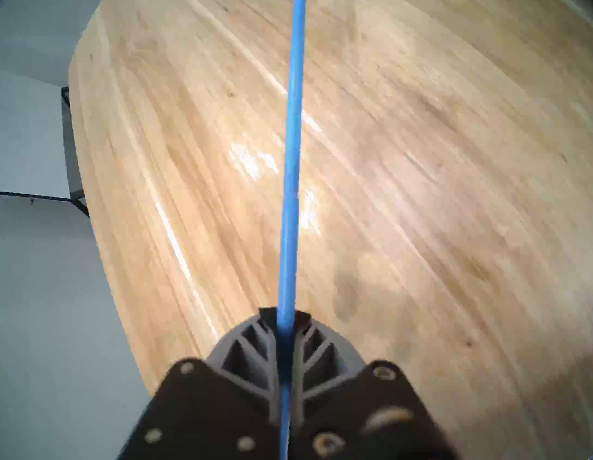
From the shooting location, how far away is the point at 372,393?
0.221 feet

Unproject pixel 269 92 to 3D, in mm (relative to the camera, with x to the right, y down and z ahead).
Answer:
(-20, -106, 202)

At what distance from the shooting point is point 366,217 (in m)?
0.161

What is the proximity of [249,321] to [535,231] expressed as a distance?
0.144m

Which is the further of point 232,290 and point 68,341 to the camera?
point 68,341

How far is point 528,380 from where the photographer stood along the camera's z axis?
0.112 m

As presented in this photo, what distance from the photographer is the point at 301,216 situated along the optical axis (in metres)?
0.182

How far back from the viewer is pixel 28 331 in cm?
102.0

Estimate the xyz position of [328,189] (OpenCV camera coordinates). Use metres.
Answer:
(0.021, -0.027, 0.174)

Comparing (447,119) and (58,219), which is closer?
(447,119)

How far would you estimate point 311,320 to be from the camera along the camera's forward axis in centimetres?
10.8

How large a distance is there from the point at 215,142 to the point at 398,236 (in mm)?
169

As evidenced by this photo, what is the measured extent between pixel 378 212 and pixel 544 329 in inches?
4.24

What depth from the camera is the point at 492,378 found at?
12.2cm

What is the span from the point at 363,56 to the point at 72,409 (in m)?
1.705

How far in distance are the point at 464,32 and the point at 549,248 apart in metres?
0.131

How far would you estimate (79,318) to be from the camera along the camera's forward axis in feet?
4.222

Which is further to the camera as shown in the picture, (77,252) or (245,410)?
(77,252)

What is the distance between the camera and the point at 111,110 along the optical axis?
0.337m

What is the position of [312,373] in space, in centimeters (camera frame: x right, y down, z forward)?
(0.5, 4.6, 8.1)

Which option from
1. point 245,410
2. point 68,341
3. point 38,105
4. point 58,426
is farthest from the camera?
point 38,105

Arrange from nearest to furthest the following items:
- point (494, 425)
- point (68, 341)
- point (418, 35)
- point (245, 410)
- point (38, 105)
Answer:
1. point (245, 410)
2. point (494, 425)
3. point (418, 35)
4. point (68, 341)
5. point (38, 105)

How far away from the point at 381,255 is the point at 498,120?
0.319 feet
